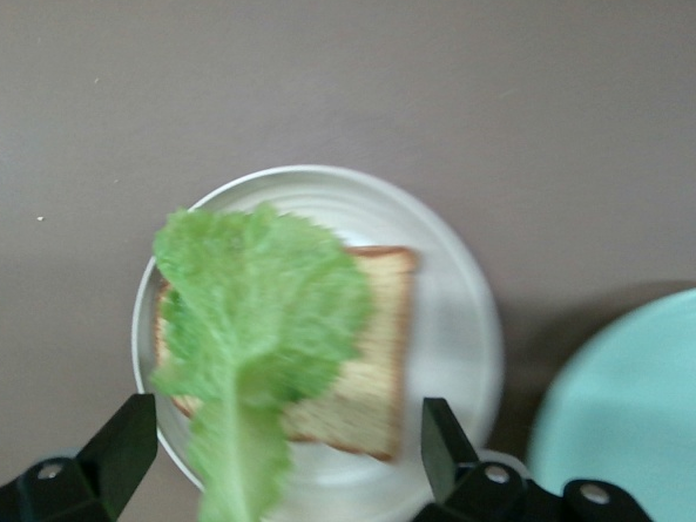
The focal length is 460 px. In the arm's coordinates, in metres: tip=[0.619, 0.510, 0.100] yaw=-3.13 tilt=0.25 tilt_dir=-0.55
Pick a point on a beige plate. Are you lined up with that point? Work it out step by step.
Beige plate: pixel (454, 364)
Where the gripper would land: (330, 361)
Gap right in the image ≈ 0.063 m
Gap up in the image ≈ -0.006 m
Image right, in the arm's axes = (cos(yaw), sin(yaw)) = (cos(-3.13), sin(-3.13)) = (-1.000, -0.012)
Image up, in the arm's axes = (-sin(yaw), cos(yaw)) = (0.012, -1.000)
Move = gap right × image right + gap up × image up = 0.063 × (-1.000, -0.012) + (-0.006) × (0.012, -1.000) = (-0.063, 0.005) m
Target = tip + move = (0.619, 0.510) + (-0.063, 0.005) = (0.556, 0.515) m
Length of the move = √((-0.063)² + 0.005²) = 0.063 m
Lined up (within 0.02 m)? 0.063 ≥ 0.02, so no
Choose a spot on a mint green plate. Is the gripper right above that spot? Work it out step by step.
Mint green plate: pixel (616, 421)
Where the gripper would land: (330, 361)
Gap right in the image ≈ 0.145 m
Gap up in the image ≈ -0.035 m
Image right, in the arm's axes = (cos(yaw), sin(yaw)) = (cos(-3.13), sin(-3.13)) = (-1.000, -0.012)
Image up, in the arm's axes = (-sin(yaw), cos(yaw)) = (0.012, -1.000)
Move = gap right × image right + gap up × image up = 0.145 × (-1.000, -0.012) + (-0.035) × (0.012, -1.000) = (-0.145, 0.033) m
Target = tip + move = (0.619, 0.510) + (-0.145, 0.033) = (0.474, 0.543) m
Length of the move = √((-0.145)² + 0.033²) = 0.149 m
Lined up (within 0.02 m)? 0.149 ≥ 0.02, so no
